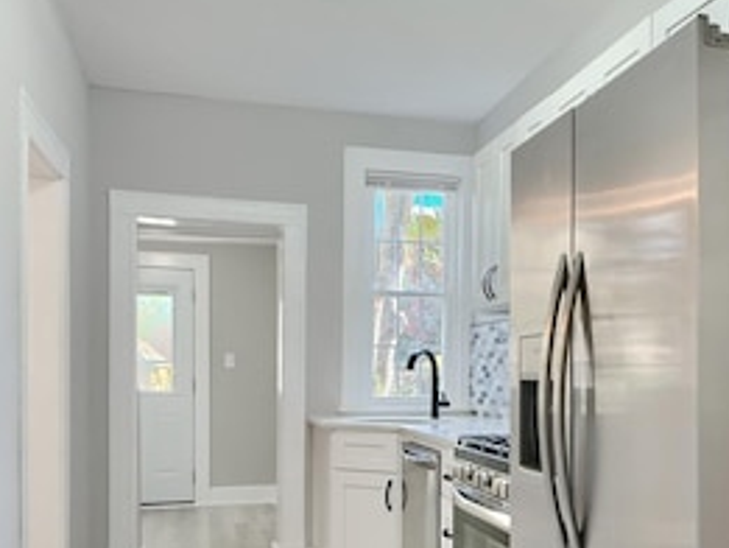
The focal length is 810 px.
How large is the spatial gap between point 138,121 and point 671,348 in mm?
3843

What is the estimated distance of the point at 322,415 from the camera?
467cm

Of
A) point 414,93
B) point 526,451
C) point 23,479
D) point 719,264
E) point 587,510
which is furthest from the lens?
point 414,93

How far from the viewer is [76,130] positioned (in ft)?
14.0

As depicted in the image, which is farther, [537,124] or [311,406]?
[311,406]

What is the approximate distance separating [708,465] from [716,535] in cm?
12

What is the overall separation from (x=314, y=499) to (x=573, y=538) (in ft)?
9.75

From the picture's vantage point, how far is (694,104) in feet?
4.67

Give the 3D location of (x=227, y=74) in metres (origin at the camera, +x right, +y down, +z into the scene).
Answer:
(-0.66, -1.00, 4.41)

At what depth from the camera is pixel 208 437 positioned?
23.0 feet

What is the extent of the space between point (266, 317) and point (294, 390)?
258 centimetres

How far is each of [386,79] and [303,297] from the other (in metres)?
1.29

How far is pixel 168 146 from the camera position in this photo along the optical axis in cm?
475

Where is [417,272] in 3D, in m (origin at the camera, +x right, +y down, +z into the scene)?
(0.34, 0.01, 4.90)

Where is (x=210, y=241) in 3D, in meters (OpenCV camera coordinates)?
(-1.22, -0.23, 7.06)

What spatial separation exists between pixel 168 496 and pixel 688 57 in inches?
252

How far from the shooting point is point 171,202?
469cm

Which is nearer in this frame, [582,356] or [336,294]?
[582,356]

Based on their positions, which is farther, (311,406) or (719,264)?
(311,406)

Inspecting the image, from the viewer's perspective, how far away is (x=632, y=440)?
1556 mm

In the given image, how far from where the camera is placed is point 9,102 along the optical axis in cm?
277

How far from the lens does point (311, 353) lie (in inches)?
185

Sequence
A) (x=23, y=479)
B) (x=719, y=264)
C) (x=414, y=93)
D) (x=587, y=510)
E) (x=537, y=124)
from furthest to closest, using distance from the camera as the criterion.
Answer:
(x=414, y=93), (x=537, y=124), (x=23, y=479), (x=587, y=510), (x=719, y=264)
